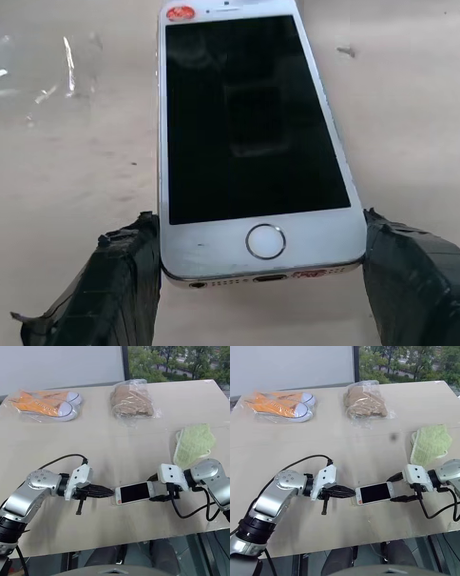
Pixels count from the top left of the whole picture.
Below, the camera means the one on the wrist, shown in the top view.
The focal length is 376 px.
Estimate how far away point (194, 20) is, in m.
0.145
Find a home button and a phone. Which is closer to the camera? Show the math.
Home button: pixel (265, 240), depth ≈ 9.7 cm
Phone: pixel (255, 122), depth ≈ 11.8 cm
Depths: 9.7 < 11.8
Answer: home button
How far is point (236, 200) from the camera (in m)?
0.103
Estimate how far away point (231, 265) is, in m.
0.094
